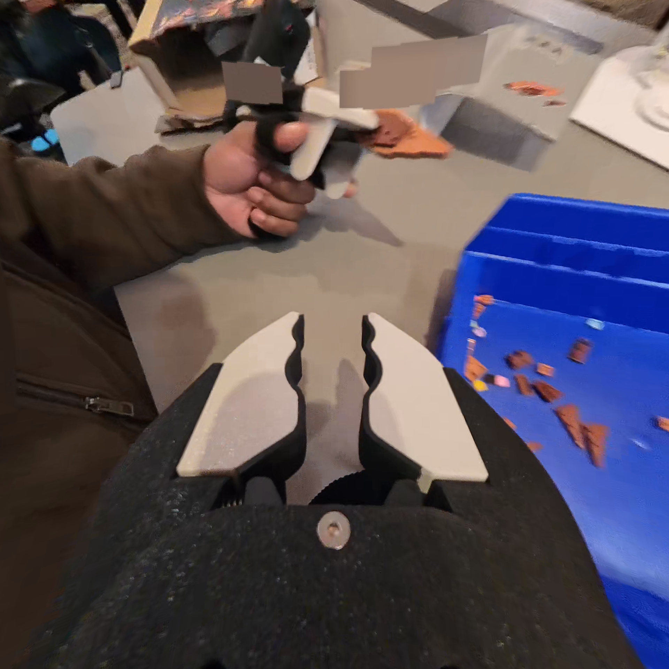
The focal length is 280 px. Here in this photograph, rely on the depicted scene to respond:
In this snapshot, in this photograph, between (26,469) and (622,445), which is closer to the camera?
(26,469)

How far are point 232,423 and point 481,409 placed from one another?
6.9 cm

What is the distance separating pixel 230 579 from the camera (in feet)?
0.143

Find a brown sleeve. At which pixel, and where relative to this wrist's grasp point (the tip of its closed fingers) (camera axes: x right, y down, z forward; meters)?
[90, 206], offset (-0.232, -0.113, 0.123)

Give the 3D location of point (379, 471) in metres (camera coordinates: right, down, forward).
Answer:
(0.012, 0.036, 0.073)

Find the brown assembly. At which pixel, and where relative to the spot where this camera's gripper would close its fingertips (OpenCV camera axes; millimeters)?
(405, 139), offset (50, -127, 51)

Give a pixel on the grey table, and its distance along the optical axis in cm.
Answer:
(253,282), 30.1 cm

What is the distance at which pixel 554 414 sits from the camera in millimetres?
214

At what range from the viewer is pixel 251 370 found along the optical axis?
91 millimetres

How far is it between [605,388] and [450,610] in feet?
0.853

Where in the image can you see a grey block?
(499, 119)

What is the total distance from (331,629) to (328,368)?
0.216m

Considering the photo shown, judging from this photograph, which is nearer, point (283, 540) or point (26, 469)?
point (283, 540)

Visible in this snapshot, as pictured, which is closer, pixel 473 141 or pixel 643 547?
pixel 643 547

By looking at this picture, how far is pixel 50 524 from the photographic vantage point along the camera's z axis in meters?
0.148

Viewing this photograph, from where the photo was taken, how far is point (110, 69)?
125.6 centimetres

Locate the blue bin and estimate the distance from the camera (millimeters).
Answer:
[561,253], 197 millimeters

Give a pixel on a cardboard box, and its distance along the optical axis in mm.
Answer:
(174, 68), 487 mm

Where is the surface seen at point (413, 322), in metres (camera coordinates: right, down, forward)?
(0.074, -0.011, 0.261)

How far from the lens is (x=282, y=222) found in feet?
0.924

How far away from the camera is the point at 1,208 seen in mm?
242

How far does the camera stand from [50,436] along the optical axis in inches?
6.62

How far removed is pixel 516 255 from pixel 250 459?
23.3 centimetres
